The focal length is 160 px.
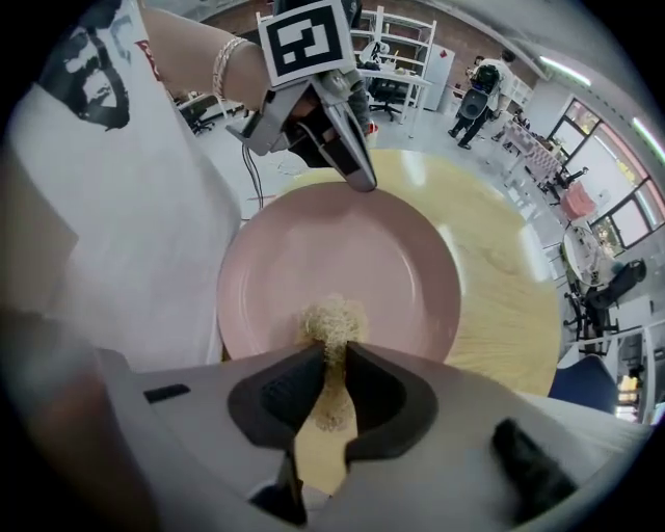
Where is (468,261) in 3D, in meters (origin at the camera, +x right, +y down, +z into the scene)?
(0.182, -0.007, 0.179)

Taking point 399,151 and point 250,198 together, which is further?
point 250,198

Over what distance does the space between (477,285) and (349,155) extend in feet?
0.736

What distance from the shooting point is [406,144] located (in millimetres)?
1561

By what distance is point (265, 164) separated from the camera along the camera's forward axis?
4.581 feet

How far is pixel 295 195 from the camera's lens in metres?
0.204

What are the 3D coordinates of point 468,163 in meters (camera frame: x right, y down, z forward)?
(1.786, -1.385, 1.511)

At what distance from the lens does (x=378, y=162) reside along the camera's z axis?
253 mm

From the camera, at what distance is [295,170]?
1325 millimetres

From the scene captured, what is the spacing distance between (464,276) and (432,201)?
0.127 metres

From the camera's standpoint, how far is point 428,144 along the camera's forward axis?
5.243 feet

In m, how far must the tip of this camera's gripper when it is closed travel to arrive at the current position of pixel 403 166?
0.306

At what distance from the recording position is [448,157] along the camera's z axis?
59.91 inches

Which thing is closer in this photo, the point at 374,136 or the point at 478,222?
the point at 478,222

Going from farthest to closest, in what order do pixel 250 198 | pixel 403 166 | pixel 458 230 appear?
pixel 250 198 → pixel 403 166 → pixel 458 230

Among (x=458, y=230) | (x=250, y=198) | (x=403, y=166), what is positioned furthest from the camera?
(x=250, y=198)

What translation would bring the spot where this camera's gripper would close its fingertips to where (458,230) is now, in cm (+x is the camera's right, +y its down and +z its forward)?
(19.0, -10.7, 9.0)

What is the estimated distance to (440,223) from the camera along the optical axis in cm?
20.1

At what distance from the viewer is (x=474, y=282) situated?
0.552 feet

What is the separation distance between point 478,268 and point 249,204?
1.449 m

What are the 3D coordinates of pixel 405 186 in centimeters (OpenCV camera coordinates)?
(11.4, -13.0, 22.8)

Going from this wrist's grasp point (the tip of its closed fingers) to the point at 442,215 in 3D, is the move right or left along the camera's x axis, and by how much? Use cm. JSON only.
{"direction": "right", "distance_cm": 16.8}

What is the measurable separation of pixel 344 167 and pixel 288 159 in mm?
1661

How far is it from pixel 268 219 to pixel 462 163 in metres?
2.532

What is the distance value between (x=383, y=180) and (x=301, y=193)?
13.6 centimetres

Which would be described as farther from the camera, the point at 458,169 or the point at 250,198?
the point at 250,198
